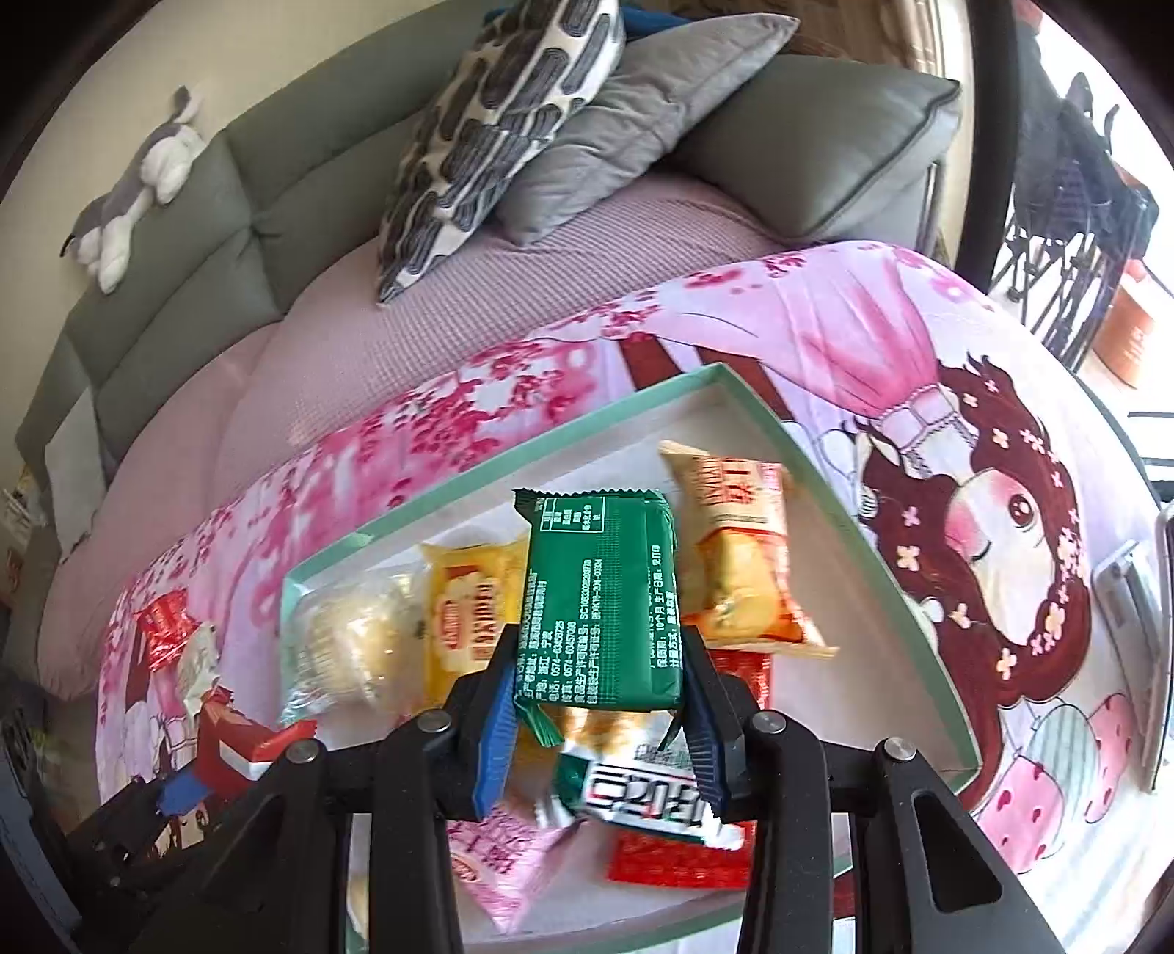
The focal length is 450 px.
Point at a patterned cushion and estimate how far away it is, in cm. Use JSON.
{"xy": [483, 150], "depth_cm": 30.2}
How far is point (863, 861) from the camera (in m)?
0.050
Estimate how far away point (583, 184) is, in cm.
36.1
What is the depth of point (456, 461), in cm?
27.9
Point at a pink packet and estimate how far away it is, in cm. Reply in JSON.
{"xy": [499, 856], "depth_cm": 13.1}
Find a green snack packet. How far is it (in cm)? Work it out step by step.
Location: (601, 624)
Opposite edges: (521, 617), (678, 618)
Size in pixels = sqrt((678 - 521)^2 + (618 - 617)^2) = 157 px
True size: about 3.8 cm
Distance from the camera = focal length * true size / size in pixels = 450 * 3.8 / 157 = 10.9 cm
